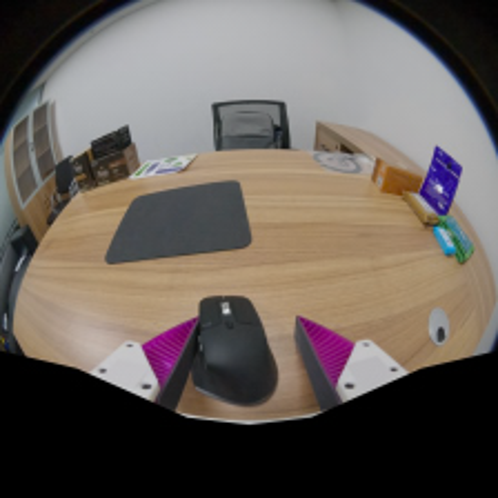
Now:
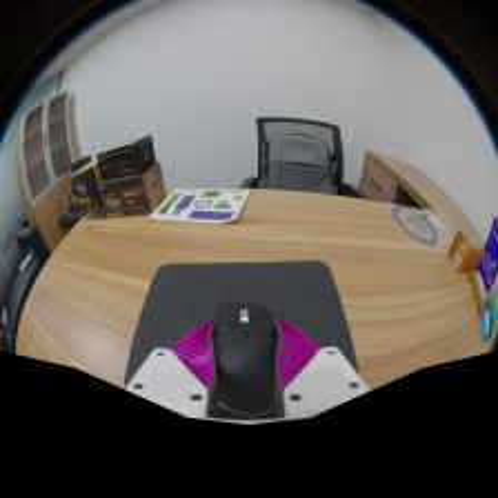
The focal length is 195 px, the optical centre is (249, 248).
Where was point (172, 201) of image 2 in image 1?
[144, 168]
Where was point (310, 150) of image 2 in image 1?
[255, 123]
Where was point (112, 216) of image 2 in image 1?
[101, 185]
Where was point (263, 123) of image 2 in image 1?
[217, 107]
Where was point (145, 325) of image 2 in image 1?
[123, 224]
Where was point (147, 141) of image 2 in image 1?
[126, 128]
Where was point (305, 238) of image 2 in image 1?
[228, 172]
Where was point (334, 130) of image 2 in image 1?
[281, 105]
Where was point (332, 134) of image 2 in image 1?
[278, 109]
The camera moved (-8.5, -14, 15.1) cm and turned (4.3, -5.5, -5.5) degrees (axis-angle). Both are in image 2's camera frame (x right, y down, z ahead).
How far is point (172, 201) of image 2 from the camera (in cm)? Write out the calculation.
Match in image 1: (144, 168)
Lens distortion: too large to triangulate
Estimated depth ≈ 43.6 cm
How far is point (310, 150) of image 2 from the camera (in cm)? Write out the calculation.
Match in image 1: (255, 123)
Lens distortion: too large to triangulate
Estimated depth ≈ 71.8 cm
